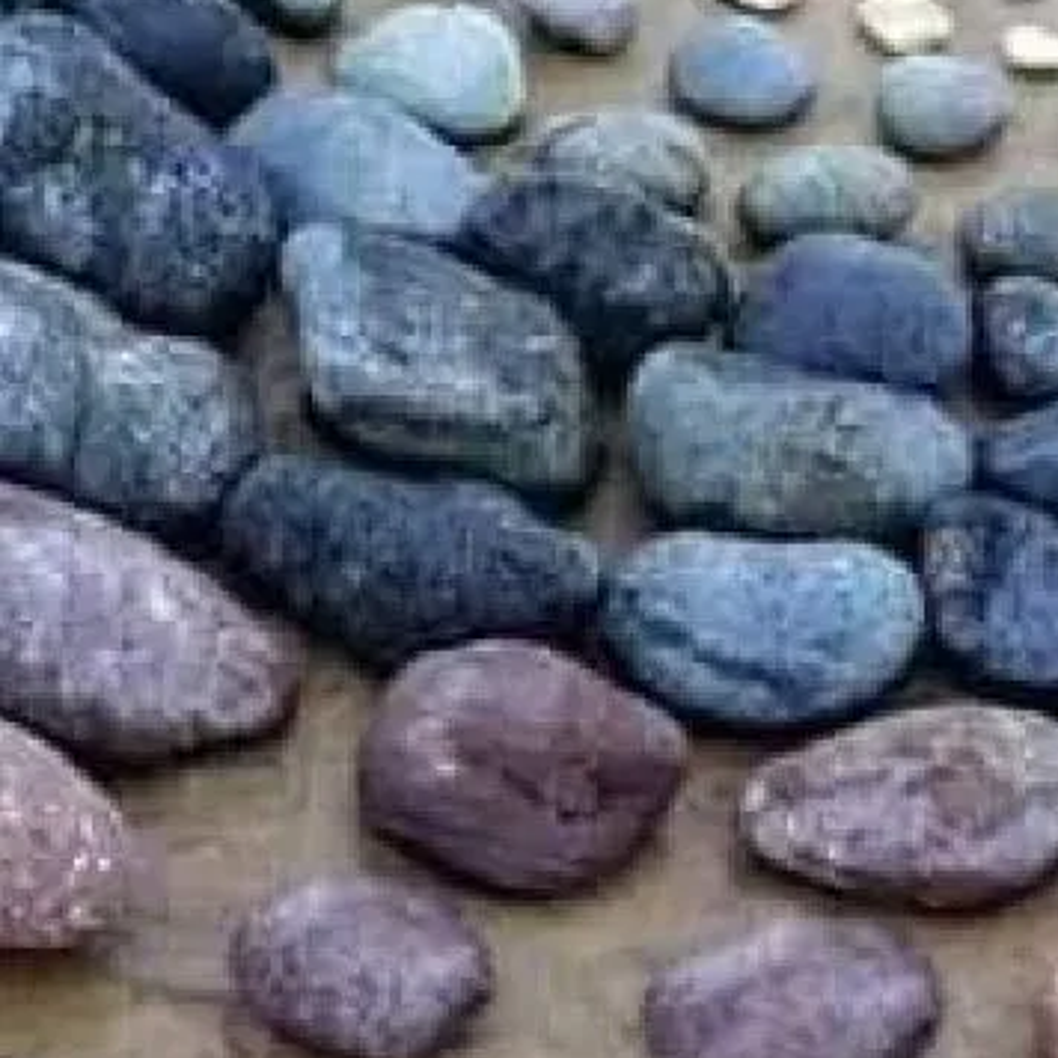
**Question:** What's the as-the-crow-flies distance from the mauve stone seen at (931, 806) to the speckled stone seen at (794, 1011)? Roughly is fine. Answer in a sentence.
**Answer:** Between the mauve stone seen at (931, 806) and the speckled stone seen at (794, 1011), the distance is 0.1m.

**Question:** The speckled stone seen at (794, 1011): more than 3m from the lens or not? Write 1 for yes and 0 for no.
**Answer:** 0

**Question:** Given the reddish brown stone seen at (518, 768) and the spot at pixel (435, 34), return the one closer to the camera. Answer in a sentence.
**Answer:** Between the reddish brown stone seen at (518, 768) and the spot at pixel (435, 34), the one more in the foreground is the reddish brown stone seen at (518, 768).

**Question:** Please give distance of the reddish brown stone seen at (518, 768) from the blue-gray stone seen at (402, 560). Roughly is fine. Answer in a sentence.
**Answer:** Taking depth into account, the reddish brown stone seen at (518, 768) and the blue-gray stone seen at (402, 560) are 0.1m apart.

